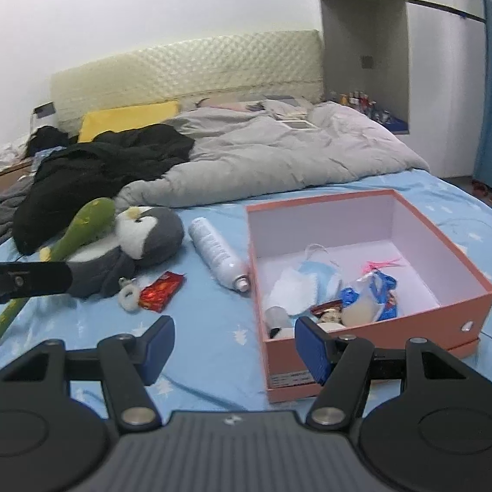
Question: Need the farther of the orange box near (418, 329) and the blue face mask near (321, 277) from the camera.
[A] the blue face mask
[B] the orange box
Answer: [A] the blue face mask

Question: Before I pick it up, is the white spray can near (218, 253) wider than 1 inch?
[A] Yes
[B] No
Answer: [A] Yes

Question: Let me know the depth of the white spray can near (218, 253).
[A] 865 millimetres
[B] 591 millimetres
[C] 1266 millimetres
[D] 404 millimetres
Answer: [B] 591 millimetres

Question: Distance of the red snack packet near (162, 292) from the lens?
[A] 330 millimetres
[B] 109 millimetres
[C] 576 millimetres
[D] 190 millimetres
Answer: [C] 576 millimetres

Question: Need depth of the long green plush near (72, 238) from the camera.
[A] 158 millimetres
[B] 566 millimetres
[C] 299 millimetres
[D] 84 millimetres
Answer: [B] 566 millimetres

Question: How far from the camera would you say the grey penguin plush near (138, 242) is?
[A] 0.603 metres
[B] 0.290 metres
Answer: [A] 0.603 metres

